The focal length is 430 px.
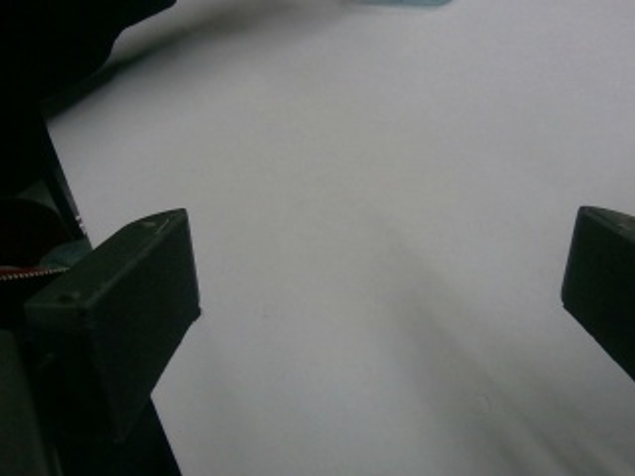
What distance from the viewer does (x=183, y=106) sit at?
301mm

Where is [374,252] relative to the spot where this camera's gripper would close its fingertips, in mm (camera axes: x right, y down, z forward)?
(8, -2, 78)

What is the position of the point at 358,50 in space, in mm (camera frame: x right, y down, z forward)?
(27, -122, 278)

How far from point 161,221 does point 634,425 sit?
14.7 cm

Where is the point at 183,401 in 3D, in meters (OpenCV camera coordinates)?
(-0.054, 0.067, 0.178)

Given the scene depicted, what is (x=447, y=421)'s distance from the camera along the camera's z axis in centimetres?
14.3

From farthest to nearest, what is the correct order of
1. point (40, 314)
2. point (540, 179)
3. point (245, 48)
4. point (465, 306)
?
point (245, 48) > point (540, 179) > point (465, 306) > point (40, 314)

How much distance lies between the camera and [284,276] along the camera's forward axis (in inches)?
7.77

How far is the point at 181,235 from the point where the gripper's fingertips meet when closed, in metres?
0.050

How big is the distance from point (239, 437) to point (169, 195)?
145mm

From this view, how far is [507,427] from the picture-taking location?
0.136 metres

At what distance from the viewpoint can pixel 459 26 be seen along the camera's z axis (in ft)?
0.856

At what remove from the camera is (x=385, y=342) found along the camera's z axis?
165 mm

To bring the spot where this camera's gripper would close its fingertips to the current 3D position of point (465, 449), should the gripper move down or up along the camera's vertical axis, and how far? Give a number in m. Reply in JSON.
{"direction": "down", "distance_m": 0.060}

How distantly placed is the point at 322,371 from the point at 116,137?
0.751ft

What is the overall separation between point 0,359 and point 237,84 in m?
0.266

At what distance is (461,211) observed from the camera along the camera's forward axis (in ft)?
0.613

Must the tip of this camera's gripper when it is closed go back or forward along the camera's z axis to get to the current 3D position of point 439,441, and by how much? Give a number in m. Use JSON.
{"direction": "forward", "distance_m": 0.029}

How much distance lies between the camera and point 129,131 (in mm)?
303

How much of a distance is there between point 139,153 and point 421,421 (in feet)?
0.772

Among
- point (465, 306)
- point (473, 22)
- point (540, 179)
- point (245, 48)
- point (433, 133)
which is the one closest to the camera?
point (465, 306)

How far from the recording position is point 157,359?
80 millimetres

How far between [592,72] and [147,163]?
0.844ft

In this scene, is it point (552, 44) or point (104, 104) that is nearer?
point (552, 44)

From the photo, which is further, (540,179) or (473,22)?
(473,22)

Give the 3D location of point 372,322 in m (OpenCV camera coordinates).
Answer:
(0.022, 0.034, 0.172)

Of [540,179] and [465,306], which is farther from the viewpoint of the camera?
[540,179]
